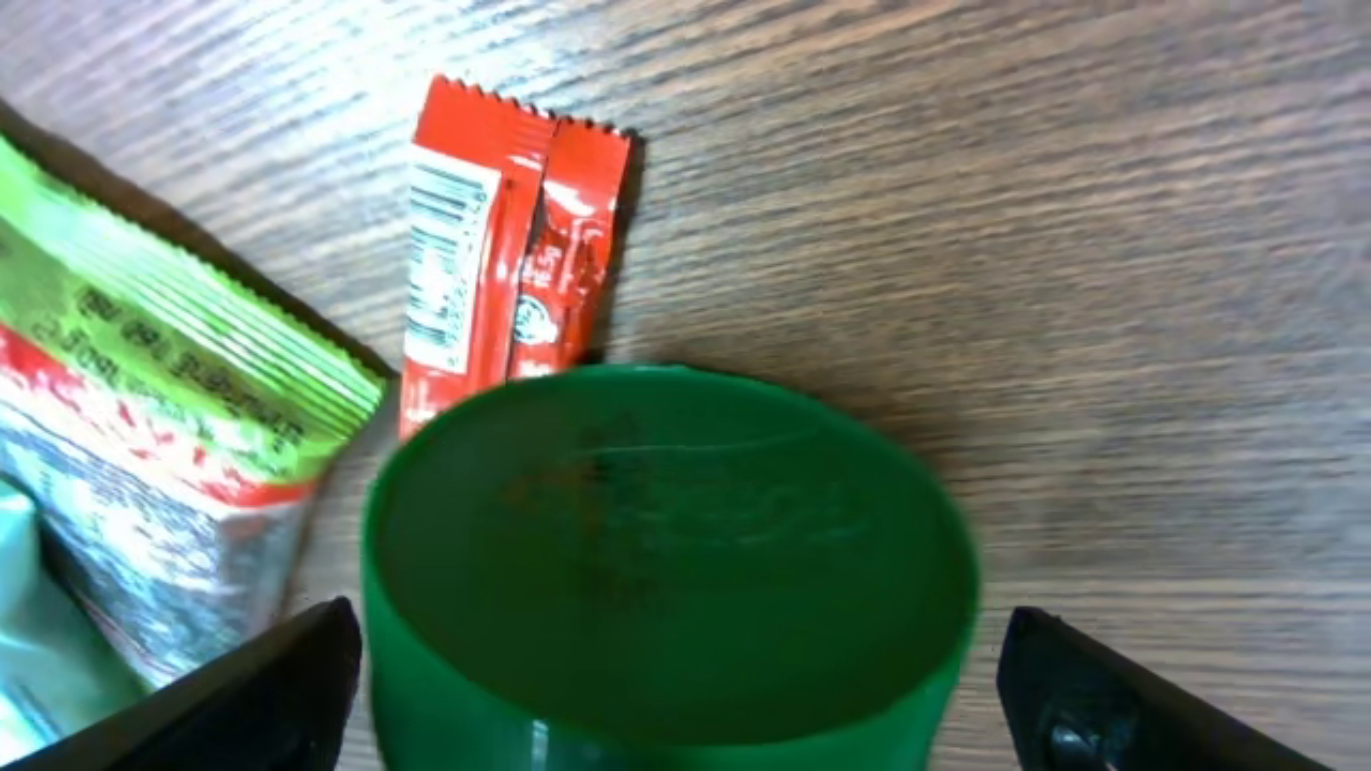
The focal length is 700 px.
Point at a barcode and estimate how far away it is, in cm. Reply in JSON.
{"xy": [455, 185], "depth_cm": 10.4}
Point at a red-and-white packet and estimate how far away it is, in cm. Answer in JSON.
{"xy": [517, 172], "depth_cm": 10.1}
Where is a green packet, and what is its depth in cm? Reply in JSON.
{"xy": [187, 405], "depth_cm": 12.5}
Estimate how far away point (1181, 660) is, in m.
0.102
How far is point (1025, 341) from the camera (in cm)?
9.2
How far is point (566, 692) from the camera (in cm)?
6.0
